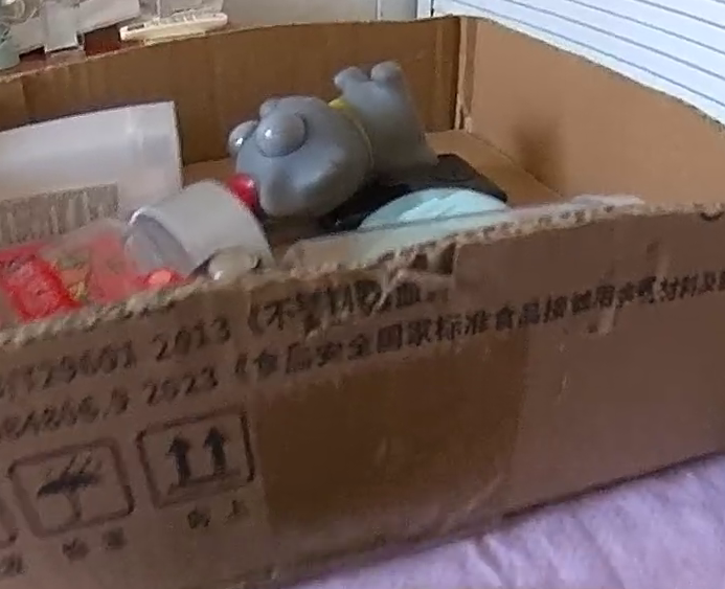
Prompt: Range to the point at (316, 329)? A rough figure will do. Tell me briefly.
Response: The point at (316, 329) sits 132 mm from the camera.

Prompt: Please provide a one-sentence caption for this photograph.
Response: An open cardboard box holds a grey toy and assorted small items.

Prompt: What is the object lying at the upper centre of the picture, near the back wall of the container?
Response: A grey toy figure

Prompt: Could you work out the distance between the point at (583, 43) and the white plastic container at (68, 170)? A rough figure will do. Use a full sentence.
Response: The direct distance between the point at (583, 43) and the white plastic container at (68, 170) works out to 749 mm.

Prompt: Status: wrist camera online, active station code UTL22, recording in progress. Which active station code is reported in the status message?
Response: The active station code reported is UTL22.

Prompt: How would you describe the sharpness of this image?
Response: The image is somewhat soft and blurry, with fine details and printed characters not fully crisp.

